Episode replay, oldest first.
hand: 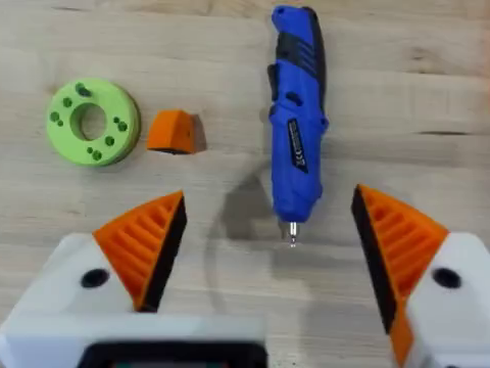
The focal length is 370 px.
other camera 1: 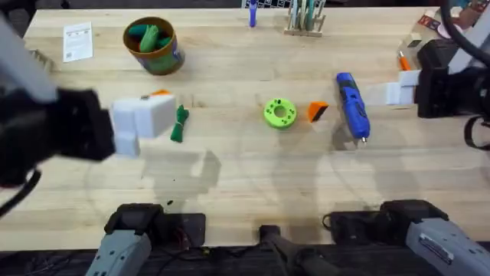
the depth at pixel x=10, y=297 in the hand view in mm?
411 mm
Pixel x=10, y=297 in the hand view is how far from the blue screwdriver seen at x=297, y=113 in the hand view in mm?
359 mm
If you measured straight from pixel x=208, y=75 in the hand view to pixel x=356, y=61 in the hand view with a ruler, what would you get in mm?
151 mm
